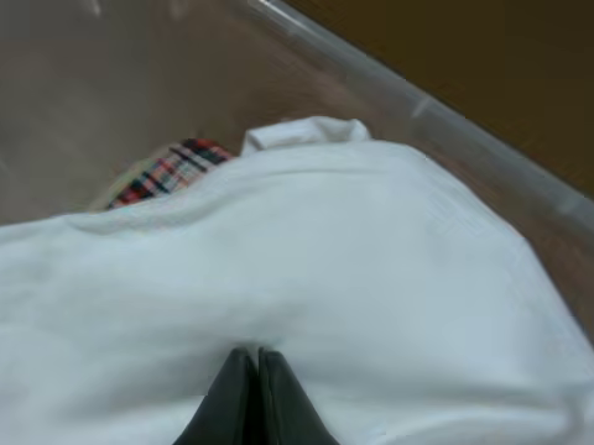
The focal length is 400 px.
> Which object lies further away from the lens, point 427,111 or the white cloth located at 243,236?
point 427,111
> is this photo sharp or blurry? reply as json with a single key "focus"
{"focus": "blurry"}
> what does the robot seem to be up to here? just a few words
handling some fabric
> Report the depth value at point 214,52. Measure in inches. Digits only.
6.6
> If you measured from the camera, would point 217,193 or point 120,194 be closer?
point 217,193
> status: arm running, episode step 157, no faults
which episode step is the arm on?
step 157
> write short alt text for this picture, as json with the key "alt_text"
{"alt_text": "dark gripper tips in front of a rumpled white cloth, with a bit of plaid fabric behind it"}
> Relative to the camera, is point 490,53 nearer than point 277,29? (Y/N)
N.
